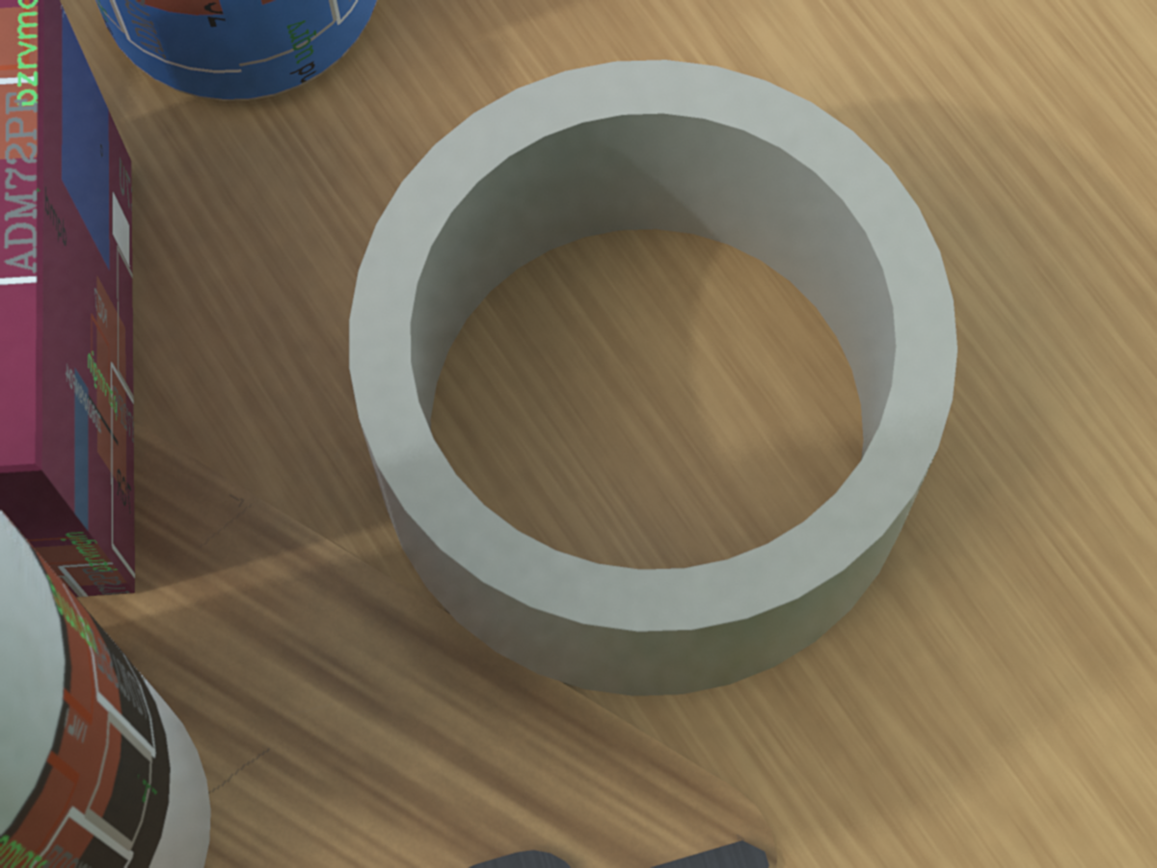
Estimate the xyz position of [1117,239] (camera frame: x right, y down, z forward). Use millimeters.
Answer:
(97, -35, 430)

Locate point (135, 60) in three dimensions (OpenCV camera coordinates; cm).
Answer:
(-8.0, -6.8, 43.4)

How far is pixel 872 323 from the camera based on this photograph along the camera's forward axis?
0.394m

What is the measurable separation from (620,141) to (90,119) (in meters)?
0.088

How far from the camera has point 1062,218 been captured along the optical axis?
0.431 metres

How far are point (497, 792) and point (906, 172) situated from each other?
0.442 feet

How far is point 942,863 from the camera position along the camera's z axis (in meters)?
0.396

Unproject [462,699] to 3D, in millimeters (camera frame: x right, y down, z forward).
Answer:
(-20, 45, 404)

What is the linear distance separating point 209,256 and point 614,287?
0.240 ft

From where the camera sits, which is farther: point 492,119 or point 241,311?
point 241,311

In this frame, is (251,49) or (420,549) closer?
(420,549)

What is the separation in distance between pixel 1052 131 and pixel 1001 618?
92 mm

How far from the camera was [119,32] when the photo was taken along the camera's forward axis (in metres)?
0.427

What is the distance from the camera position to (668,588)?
1.183 ft

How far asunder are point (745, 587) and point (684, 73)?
3.39 inches

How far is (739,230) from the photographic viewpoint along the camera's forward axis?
1.381 ft

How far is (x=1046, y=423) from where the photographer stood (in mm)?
419

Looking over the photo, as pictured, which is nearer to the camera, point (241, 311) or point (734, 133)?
point (734, 133)

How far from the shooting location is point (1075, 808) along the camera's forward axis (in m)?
0.398

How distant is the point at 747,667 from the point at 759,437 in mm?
44

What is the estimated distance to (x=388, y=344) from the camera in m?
0.373
